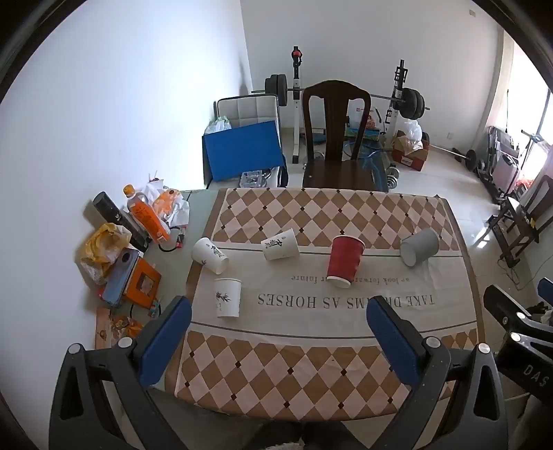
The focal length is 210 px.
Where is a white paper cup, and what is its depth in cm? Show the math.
Pixel: (206, 253)
Endpoints: (195, 243), (223, 271)
Span in pixels = √((223 − 195)² + (271 − 243)²) = 40 px
True span ≈ 10.4 cm
Distance from the camera = focal length × true span / span in pixels = 210 × 10.4 / 40 = 54.6 cm
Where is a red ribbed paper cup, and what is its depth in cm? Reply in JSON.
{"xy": [346, 250], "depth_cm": 48.7}
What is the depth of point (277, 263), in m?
0.563
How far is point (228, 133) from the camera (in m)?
1.114
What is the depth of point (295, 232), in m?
0.617
